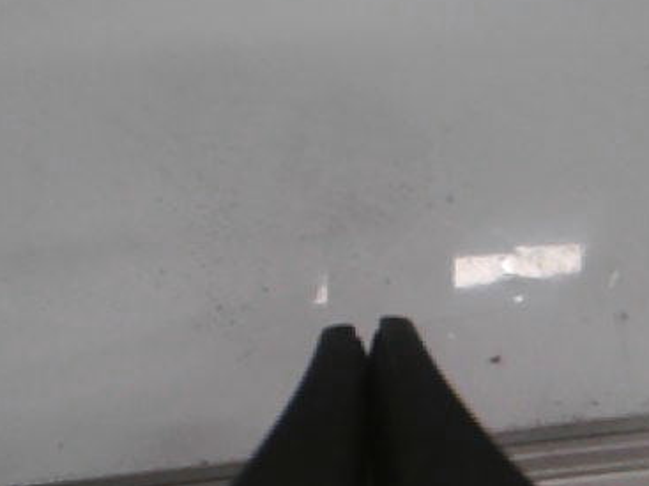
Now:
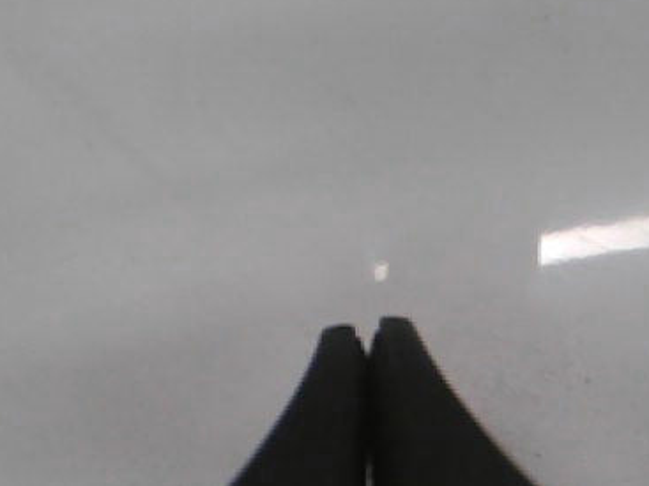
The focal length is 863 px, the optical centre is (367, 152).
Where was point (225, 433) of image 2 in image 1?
[19, 247]
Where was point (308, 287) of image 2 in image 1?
[136, 79]
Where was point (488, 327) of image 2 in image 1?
[344, 136]
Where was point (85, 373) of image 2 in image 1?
out of view
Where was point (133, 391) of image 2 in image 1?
out of view
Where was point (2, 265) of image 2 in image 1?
out of view
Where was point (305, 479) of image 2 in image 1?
on the gripper
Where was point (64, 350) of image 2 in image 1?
out of view
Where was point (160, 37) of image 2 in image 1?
out of view
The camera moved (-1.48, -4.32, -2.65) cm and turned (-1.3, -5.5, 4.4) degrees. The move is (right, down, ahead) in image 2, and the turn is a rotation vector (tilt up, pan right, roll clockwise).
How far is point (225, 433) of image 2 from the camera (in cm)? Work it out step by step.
Match in image 1: (19, 247)
Lens distortion: small
Corrected for the turn = (19, 247) rotated by (1.3, 5.5, -4.4) degrees = (120, 247)
Shift in y = 247 - 433 = -186 px
Pixels from centre = 247 - 152 = 95 px
Depth = (focal length * move down - pixels from centre * move ahead) / shift = (863 * (-4.32) - 95 * (-2.65)) / (-186) = (-3728.16 - (-251.75)) / (-186) = -3476.41 / (-186) = 18.7 cm
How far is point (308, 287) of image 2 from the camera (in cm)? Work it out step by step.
Match in image 1: (136, 79)
Lens distortion: small
Corrected for the turn = (136, 79) rotated by (1.3, 5.5, -4.4) degrees = (217, 75)
Shift in y = 75 - 287 = -212 px
Pixels from centre = 75 - 152 = -77 px
Depth = (focal length * move down - pixels from centre * move ahead) / shift = (863 * (-4.32) - (-77) * (-2.65)) / (-212) = (-3728.16 - 204.05) / (-212) = -3932.21 / (-212) = 18.5 cm
